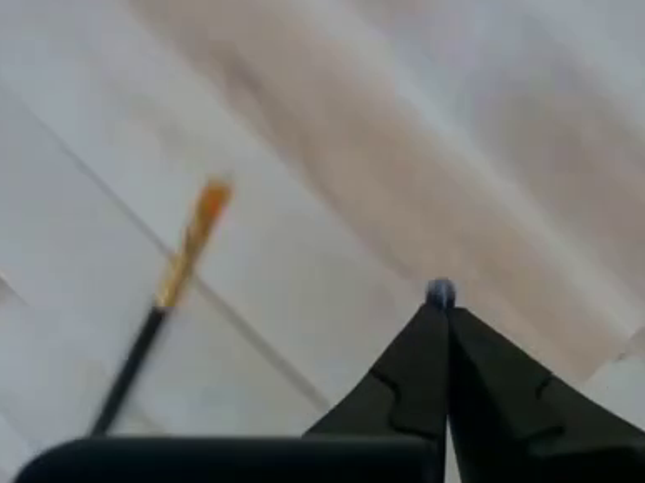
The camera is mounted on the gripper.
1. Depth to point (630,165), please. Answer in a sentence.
The camera sees point (630,165) at a depth of 153 mm.
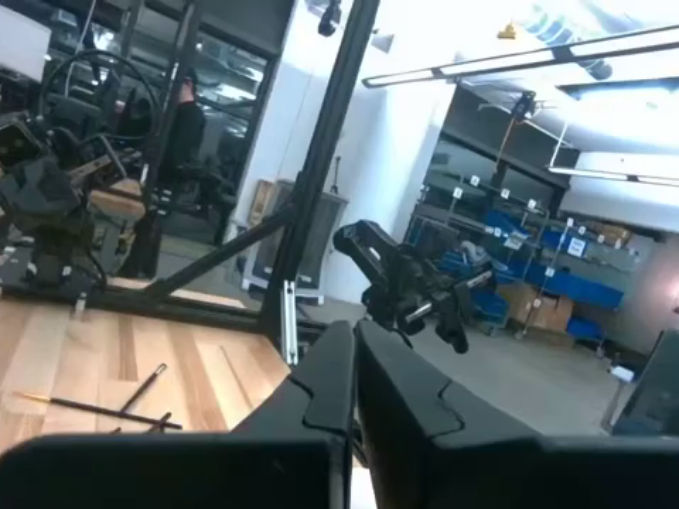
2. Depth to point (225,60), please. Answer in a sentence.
The camera sees point (225,60) at a depth of 4390 mm.
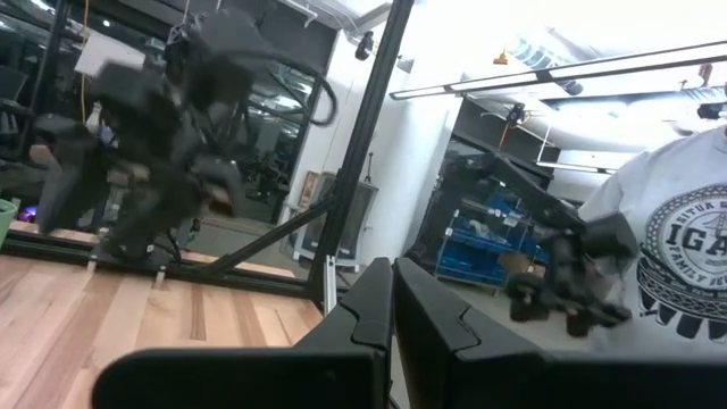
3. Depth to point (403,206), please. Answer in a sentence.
The camera sees point (403,206) at a depth of 4124 mm.
